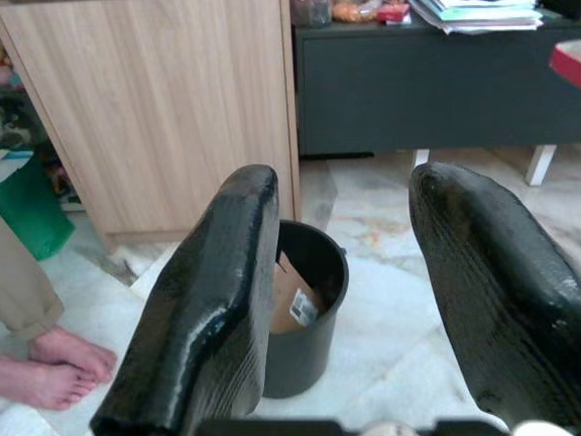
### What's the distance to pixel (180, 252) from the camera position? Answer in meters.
I'd say 0.066 m.

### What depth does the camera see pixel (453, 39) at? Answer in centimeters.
It's about 95.4 cm away.

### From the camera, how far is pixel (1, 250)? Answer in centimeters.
Looks like 78.0 cm.

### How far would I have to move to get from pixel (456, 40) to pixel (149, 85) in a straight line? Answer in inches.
They're about 28.2 in apart.

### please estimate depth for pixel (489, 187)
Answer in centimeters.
Roughly 7.6 cm from the viewpoint.

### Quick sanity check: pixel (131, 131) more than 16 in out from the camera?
yep

